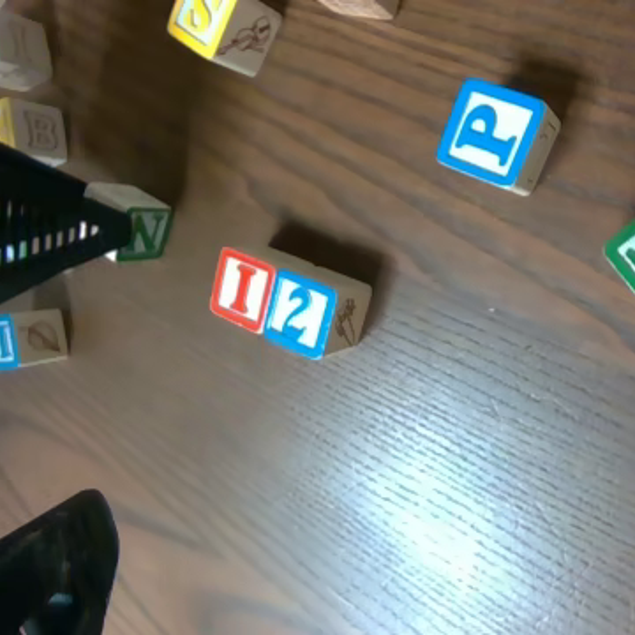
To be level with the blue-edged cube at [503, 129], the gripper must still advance 12.3cm.
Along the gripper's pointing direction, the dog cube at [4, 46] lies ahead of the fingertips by 25.5cm.
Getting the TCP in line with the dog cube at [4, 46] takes 20.4cm to the left and 7.6cm up.
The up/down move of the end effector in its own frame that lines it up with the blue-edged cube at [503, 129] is 4.9cm up.
